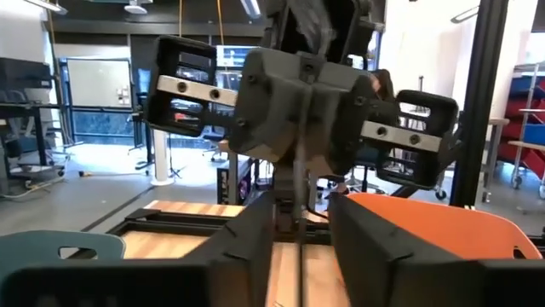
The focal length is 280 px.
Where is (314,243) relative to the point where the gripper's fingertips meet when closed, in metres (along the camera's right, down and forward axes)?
(0.074, 0.167, 0.478)

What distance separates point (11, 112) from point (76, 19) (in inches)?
84.03

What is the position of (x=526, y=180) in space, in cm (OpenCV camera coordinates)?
(321.3, 30.9, 348.6)

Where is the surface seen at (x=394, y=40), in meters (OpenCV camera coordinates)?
(1.809, -1.751, 4.150)

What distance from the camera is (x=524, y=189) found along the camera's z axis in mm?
3547

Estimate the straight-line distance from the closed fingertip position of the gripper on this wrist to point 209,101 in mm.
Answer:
96

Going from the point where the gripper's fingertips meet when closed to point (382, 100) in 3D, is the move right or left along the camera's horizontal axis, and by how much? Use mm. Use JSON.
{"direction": "right", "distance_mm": 53}

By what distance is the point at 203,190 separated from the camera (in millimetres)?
3131

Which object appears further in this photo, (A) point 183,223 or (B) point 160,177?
(B) point 160,177

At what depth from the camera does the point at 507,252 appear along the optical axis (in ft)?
1.40

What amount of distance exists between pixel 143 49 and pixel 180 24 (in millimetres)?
705

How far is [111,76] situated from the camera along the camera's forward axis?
434.7 cm

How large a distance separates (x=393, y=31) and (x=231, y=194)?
3708 mm

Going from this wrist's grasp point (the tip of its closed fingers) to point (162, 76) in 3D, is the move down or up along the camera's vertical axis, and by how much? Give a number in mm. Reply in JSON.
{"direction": "up", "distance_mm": 67}

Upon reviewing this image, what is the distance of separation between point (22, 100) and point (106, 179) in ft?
4.01

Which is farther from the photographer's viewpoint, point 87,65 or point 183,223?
point 87,65

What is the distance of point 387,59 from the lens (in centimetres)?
423.2

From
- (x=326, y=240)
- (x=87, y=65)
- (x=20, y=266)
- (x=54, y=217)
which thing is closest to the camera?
(x=20, y=266)

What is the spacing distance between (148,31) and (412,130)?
495.8cm

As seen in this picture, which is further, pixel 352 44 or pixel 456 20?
pixel 456 20

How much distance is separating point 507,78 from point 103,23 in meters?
5.76

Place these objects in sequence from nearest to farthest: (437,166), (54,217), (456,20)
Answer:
(437,166) < (54,217) < (456,20)

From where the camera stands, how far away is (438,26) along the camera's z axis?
374.8 centimetres

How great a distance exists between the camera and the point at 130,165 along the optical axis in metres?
3.83

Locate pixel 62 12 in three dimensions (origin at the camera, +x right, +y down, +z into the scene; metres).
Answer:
(-3.056, -2.063, 3.917)

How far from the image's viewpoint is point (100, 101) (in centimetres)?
441.0

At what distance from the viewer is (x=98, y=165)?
3.71 m
